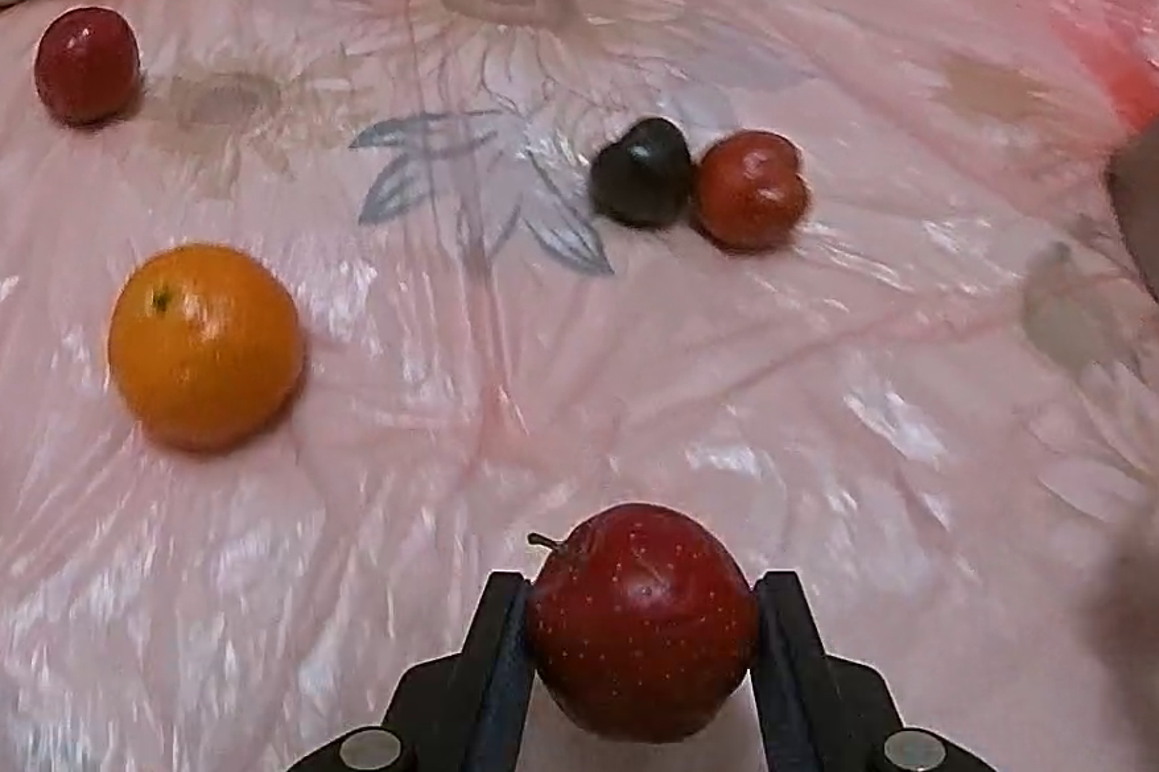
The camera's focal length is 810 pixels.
If the red apple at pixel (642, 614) gets picked up only if it is not closer to the camera than the orange at pixel (202, 346), does the red apple get picked up? -> No
If the red apple slid into the orange at pixel (202, 346), which way would the orange at pixel (202, 346) get knocked from the camera's view, right or left? -> Left
If we keep only the pixel columns to the right of the red apple's center, is the orange at pixel (202, 346)'s center kept? -> No
If depth is the z coordinate along the optical axis, pointing away from the lens, is the depth of the orange at pixel (202, 346) lower than that of the red apple? -> No
